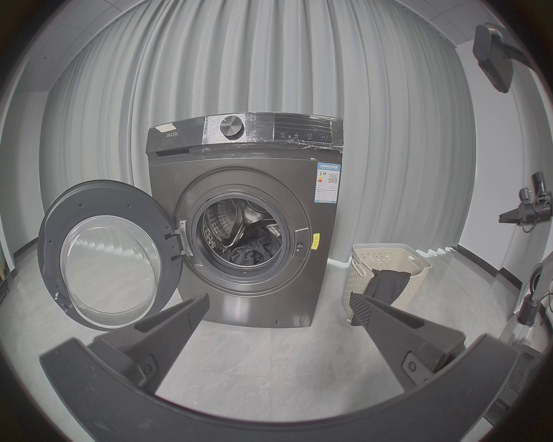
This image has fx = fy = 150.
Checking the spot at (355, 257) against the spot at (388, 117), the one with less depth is the spot at (355, 257).
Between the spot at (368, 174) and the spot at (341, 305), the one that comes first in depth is the spot at (341, 305).
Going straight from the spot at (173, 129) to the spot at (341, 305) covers 1.091 meters.
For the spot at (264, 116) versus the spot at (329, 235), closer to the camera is the spot at (264, 116).
